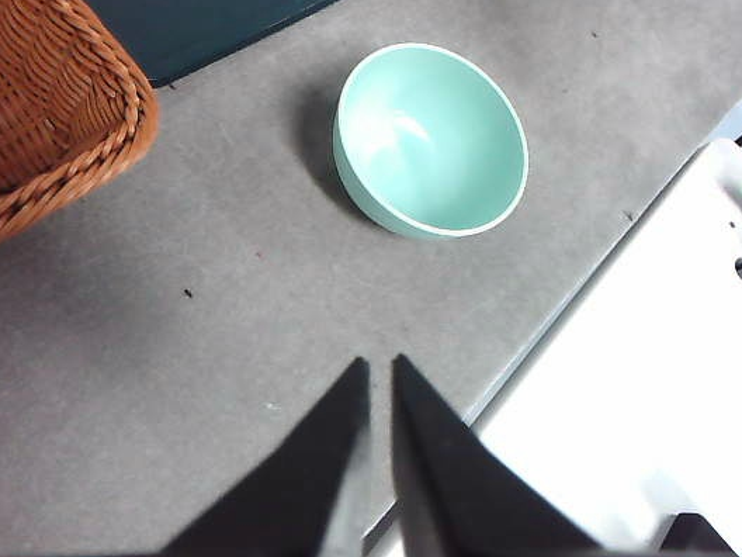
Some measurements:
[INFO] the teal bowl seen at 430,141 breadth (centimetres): 11.8
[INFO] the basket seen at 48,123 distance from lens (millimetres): 325
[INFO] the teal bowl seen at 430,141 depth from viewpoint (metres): 0.424
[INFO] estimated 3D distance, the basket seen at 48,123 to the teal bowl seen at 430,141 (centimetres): 22.4
